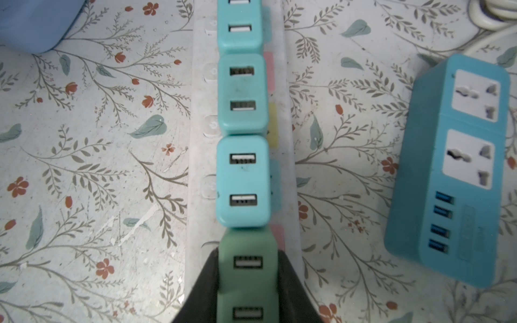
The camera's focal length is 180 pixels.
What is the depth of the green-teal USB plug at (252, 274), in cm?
7.6
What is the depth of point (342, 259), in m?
0.146
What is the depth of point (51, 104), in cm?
17.3
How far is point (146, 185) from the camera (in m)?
0.158
